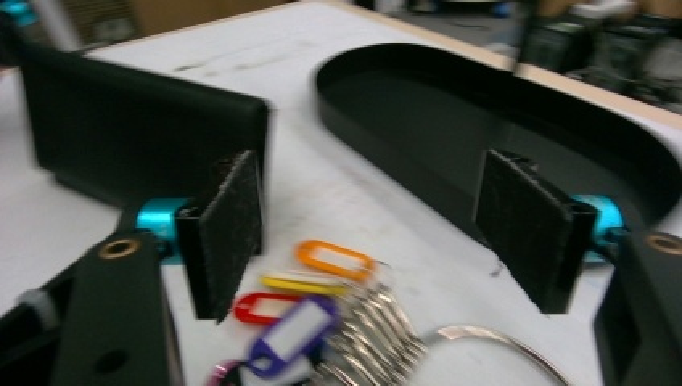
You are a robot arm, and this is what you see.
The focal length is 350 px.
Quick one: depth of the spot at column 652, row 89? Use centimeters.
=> 156.9 cm
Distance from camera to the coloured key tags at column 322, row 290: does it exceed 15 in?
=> no
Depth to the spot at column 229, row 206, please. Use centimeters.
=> 8.5 cm
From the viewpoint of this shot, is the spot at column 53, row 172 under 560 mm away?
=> yes
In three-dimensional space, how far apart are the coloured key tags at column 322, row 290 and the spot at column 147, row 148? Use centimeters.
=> 13.2 cm
